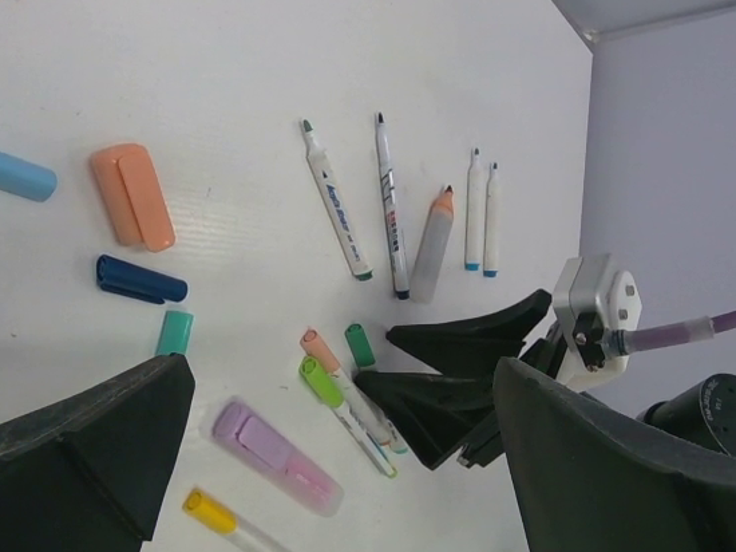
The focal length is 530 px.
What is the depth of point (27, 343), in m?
0.202
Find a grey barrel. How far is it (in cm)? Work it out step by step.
Position in the image: (431, 243)
Opposite edges: (417, 302), (449, 185)
Apparent span = √((449 - 417)² + (302 - 185)²) = 121 px
True span ≈ 10.3 cm
Depth = focal length × true span / apparent span = 530 × 10.3 / 121 = 45.1 cm
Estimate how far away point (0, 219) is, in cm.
19.2
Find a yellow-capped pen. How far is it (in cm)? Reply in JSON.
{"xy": [245, 533], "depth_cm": 29.0}
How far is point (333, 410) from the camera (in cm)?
35.0
